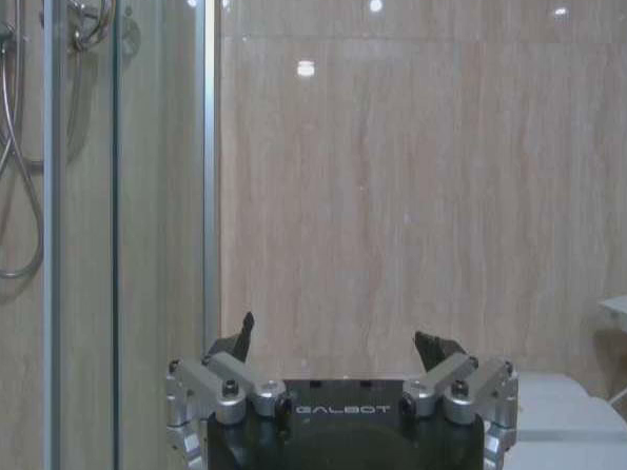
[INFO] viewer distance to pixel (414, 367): 77.9 cm.
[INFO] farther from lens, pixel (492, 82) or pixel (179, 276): Pixel (492, 82).
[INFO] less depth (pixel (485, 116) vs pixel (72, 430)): Pixel (72, 430).
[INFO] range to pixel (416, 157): 81.0 cm.
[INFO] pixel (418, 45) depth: 82.3 cm.
